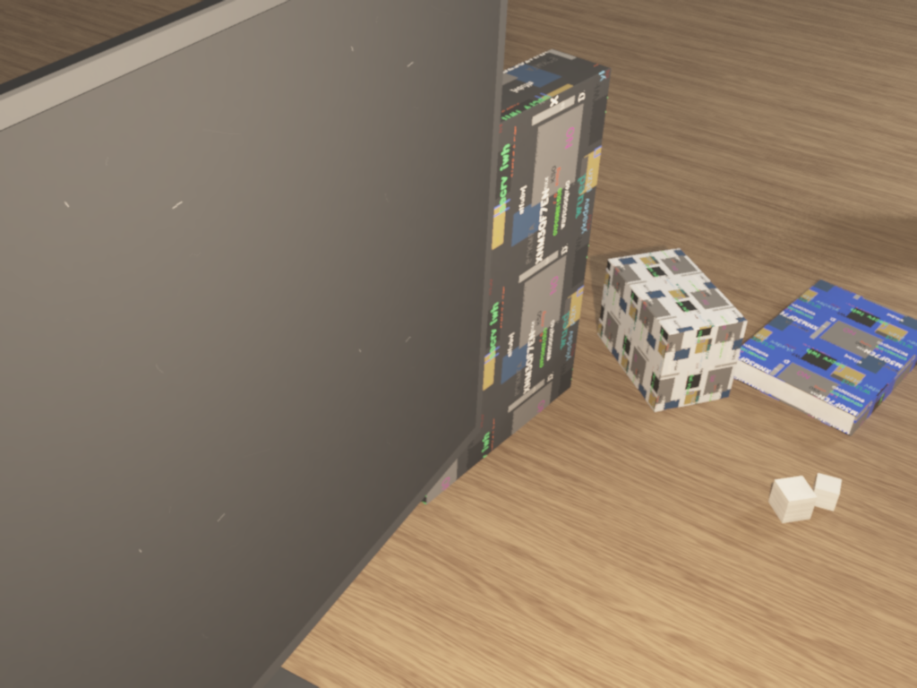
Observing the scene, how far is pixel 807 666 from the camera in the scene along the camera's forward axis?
0.688m

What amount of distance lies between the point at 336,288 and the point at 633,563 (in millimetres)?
371

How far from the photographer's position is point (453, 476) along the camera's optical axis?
80.8 cm

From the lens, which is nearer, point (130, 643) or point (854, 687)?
point (130, 643)

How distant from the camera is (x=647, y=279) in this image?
90.4 cm

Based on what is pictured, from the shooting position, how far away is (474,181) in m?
0.584

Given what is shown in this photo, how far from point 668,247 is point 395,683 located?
60.2 centimetres

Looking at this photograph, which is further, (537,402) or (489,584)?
(537,402)

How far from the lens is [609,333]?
3.121 ft

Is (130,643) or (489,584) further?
(489,584)

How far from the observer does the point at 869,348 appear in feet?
3.077

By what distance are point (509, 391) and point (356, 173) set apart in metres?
0.380

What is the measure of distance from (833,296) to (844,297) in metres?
0.011

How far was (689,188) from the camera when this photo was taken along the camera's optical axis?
1.215 meters

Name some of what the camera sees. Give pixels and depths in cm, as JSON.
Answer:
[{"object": "cube", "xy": [827, 491], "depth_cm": 79.6}, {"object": "block", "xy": [792, 499], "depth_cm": 77.9}]

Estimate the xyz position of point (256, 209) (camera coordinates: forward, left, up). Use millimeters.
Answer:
(413, 79, 53)

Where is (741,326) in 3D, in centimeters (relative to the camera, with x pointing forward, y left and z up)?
(86.2, -23.2, 1.4)

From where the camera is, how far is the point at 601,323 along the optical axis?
96.5 cm
